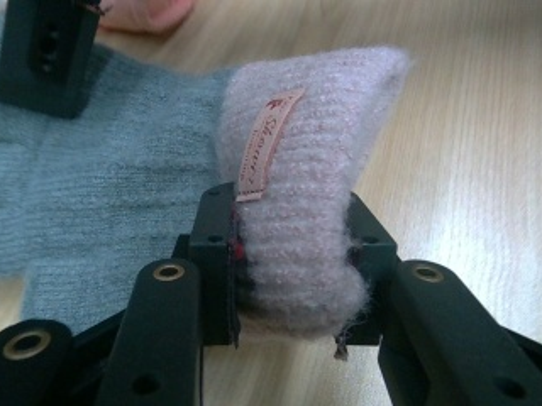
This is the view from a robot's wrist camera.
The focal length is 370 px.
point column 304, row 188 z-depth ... 83 millimetres
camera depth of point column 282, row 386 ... 121 millimetres
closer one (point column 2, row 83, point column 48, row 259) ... point column 2, row 83
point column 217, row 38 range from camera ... 210 millimetres
